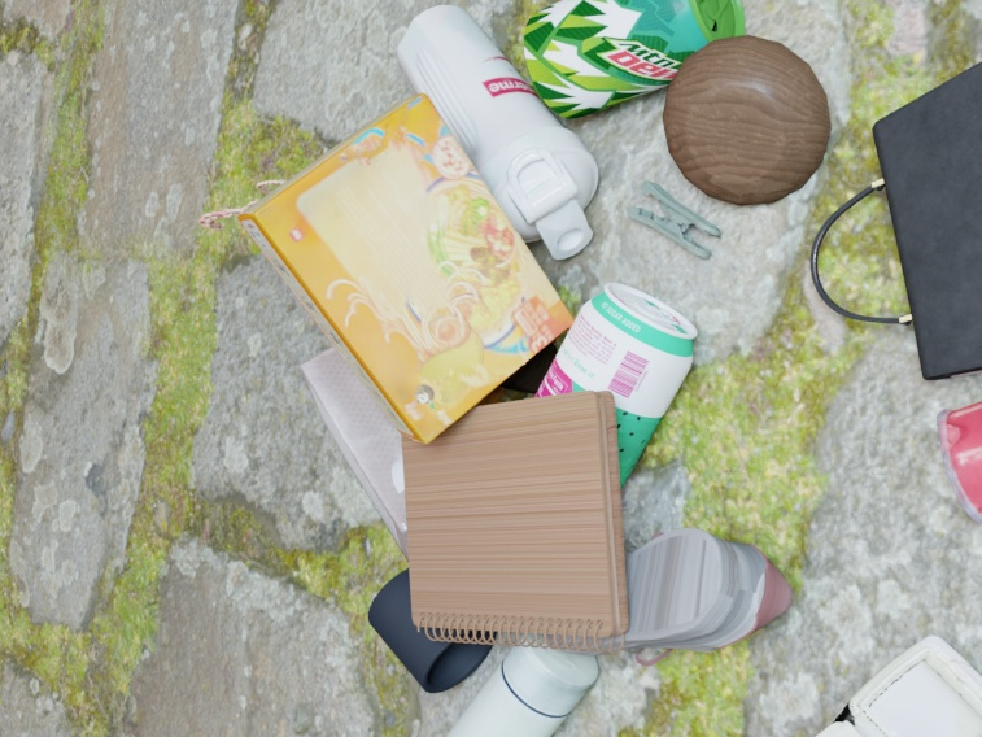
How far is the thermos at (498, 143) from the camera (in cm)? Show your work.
Edge pixels: (422, 11), (589, 244)
True span parallel to the image plane ≈ 22.2 cm
Apparent span = sqrt((589 - 422)^2 + (244 - 11)^2) = 287 px
Focal length ≈ 1190 px
Distance from the camera = focal length * true span / apparent span = 1190 * 22.2 / 287 = 92.0 cm
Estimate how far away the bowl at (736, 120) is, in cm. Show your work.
Edge pixels: (746, 35), (746, 205)
True span parallel to the image plane ≈ 11.4 cm
Apparent span = 205 - 35 = 170 px
Distance from the camera = focal length * true span / apparent span = 1190 * 11.4 / 170 = 79.8 cm
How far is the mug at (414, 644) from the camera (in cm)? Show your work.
Edge pixels: (376, 594), (468, 677)
True span parallel to the image plane ≈ 10.0 cm
Apparent span = sqrt((468 - 376)^2 + (677 - 594)^2) = 124 px
Distance from the camera = focal length * true span / apparent span = 1190 * 10.0 / 124 = 96.0 cm
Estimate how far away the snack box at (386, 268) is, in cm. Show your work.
Edge pixels: (328, 153), (501, 386)
True span parallel to the image plane ≈ 20.4 cm
Apparent span = sqrt((501 - 328)^2 + (386 - 153)^2) = 290 px
Distance from the camera = focal length * true span / apparent span = 1190 * 20.4 / 290 = 83.7 cm
